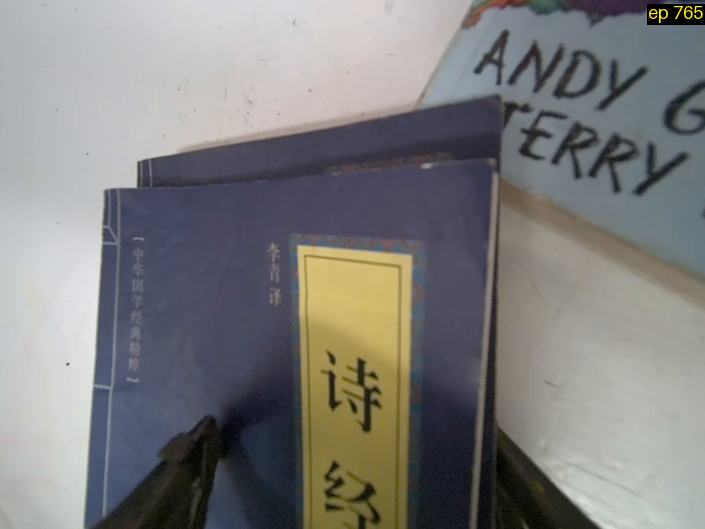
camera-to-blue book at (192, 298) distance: 104 millimetres
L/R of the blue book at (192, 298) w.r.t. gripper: left
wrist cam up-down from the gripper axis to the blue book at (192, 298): up 30 millimetres
